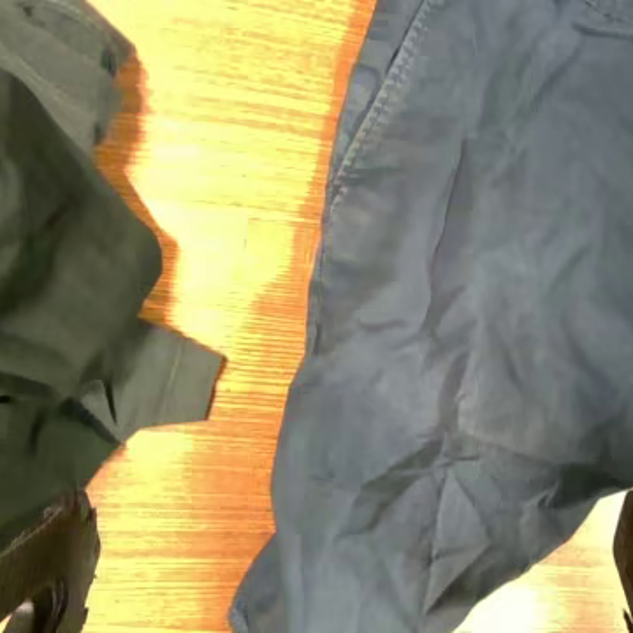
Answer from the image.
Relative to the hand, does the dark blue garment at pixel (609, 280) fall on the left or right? Right
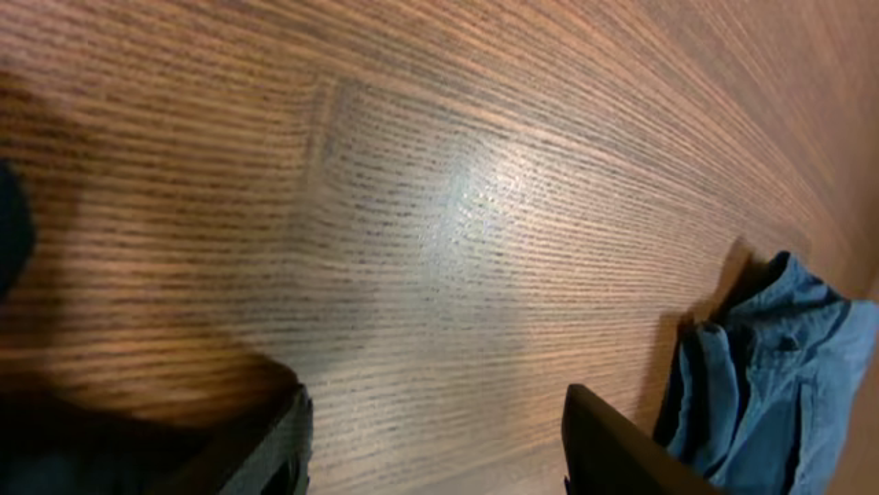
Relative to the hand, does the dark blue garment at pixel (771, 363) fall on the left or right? Right
